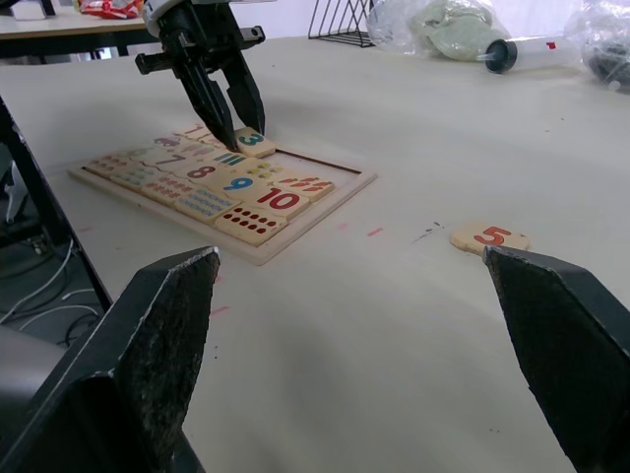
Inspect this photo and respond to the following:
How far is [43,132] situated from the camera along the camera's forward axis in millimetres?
374

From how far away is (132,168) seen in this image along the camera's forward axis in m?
0.288

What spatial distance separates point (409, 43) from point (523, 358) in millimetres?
698

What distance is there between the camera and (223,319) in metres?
0.167

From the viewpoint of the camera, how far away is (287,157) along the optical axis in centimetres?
31.2

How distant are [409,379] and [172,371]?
97mm

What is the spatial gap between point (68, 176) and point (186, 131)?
0.106 meters

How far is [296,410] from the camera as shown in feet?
0.430

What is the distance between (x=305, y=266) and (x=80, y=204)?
16.7cm

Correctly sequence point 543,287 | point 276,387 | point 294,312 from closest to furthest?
point 543,287, point 276,387, point 294,312

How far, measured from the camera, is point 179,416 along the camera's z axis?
7.4cm

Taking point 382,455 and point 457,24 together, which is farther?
point 457,24

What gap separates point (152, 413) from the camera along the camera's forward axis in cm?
6.2

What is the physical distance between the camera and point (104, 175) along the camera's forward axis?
0.281 metres

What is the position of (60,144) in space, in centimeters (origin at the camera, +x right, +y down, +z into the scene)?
(-23.3, -8.3, 34.9)

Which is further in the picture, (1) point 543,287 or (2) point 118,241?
(2) point 118,241

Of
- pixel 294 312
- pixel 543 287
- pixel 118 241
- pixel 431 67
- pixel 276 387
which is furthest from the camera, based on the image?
pixel 431 67

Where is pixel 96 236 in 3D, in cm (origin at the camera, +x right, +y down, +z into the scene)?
(-12.8, 0.1, 22.4)

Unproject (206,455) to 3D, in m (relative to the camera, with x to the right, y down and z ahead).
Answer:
(-0.034, 0.069, 0.119)

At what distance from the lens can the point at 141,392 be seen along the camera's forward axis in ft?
0.197

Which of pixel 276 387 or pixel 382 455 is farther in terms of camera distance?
pixel 276 387

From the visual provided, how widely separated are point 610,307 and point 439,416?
8.0cm

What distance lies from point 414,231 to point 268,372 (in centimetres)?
12.2
